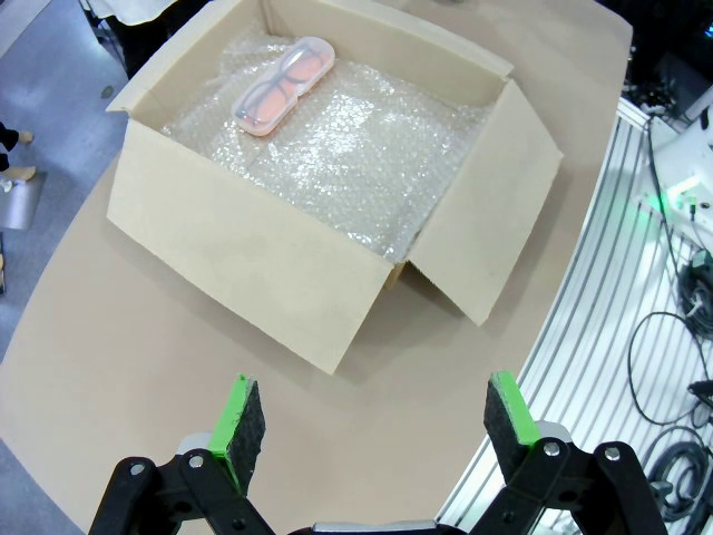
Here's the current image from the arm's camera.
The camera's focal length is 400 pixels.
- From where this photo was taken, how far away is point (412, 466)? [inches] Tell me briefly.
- Looking through the camera, point (412, 466) is about 16 in away.
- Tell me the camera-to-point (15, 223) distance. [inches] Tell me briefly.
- From the lens, point (15, 223) is about 58 in away.
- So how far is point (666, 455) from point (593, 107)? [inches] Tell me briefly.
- Point (593, 107) lies at a distance from point (666, 455) of about 24 in.
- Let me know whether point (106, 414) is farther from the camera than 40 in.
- Nope.
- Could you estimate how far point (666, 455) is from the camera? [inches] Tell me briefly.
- In this image, the depth of point (666, 455) is roughly 20 in.
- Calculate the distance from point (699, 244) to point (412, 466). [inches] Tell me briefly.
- Going straight from point (699, 244) to point (412, 466) covers 28 in.
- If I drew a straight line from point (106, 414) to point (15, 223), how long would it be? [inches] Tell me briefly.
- The estimated distance from point (15, 223) to point (106, 414) is 71 in.
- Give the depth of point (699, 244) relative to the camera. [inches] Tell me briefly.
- The distance between the lens and point (699, 244) is 23 in.
